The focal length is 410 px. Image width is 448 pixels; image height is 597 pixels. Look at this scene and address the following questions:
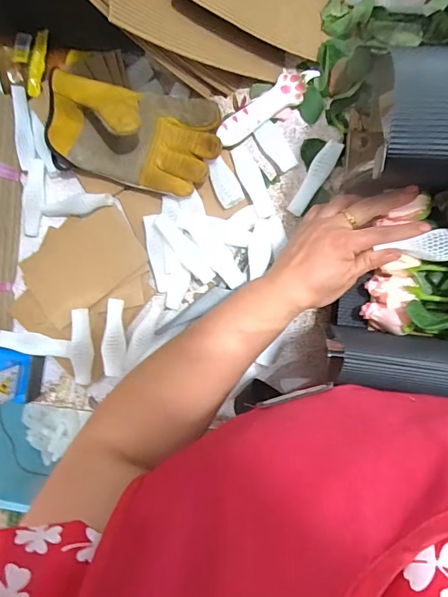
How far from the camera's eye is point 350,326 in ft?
1.35

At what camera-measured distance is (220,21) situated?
1.318ft

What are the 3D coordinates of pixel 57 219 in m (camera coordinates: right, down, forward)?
(-0.211, -0.100, 0.518)

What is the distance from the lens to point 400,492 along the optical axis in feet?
0.51

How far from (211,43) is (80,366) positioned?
386 mm

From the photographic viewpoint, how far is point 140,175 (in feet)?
1.52

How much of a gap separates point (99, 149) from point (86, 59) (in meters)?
0.11

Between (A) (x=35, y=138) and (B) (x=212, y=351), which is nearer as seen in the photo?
(B) (x=212, y=351)

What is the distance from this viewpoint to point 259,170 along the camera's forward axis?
0.47 m

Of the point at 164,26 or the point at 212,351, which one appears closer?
the point at 212,351

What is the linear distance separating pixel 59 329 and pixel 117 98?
27.1 centimetres

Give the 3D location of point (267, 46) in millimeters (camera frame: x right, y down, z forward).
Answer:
(45, -266, 430)

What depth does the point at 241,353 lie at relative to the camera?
1.130 feet

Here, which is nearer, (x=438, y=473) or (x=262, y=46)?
(x=438, y=473)

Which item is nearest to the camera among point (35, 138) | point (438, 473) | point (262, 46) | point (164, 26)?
point (438, 473)

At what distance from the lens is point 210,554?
0.518ft

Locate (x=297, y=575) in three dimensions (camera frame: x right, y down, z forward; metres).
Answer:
(0.026, 0.098, 0.144)

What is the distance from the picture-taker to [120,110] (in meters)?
0.42

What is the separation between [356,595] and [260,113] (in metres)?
0.43

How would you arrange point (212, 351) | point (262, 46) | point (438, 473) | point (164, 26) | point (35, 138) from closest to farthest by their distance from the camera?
1. point (438, 473)
2. point (212, 351)
3. point (164, 26)
4. point (262, 46)
5. point (35, 138)

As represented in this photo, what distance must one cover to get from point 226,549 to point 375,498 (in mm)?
61

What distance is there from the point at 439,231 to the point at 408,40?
21.8 cm

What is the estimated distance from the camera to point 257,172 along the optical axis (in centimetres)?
46.5
